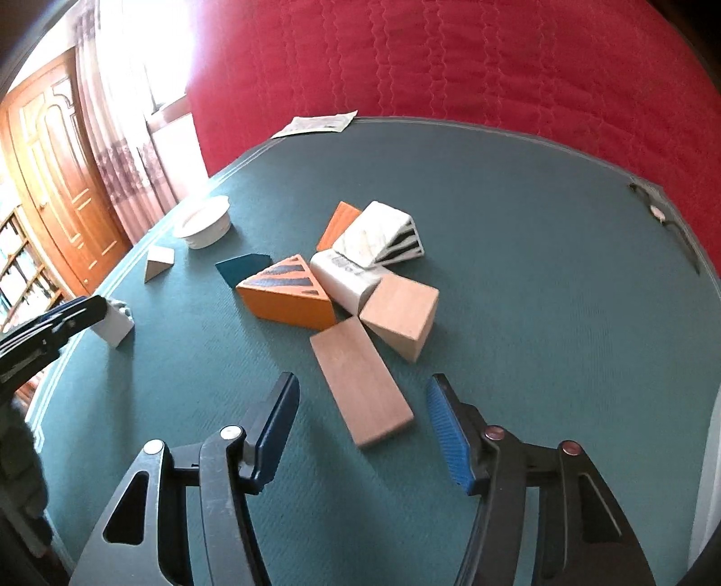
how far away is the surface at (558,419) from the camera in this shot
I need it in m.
0.102 meters
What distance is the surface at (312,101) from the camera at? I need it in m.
0.468 meters
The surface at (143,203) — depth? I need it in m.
1.381 meters
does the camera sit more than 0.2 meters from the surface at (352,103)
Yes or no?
Yes
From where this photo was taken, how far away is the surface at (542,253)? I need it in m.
0.172 meters
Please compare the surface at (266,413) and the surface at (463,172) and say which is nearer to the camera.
The surface at (266,413)
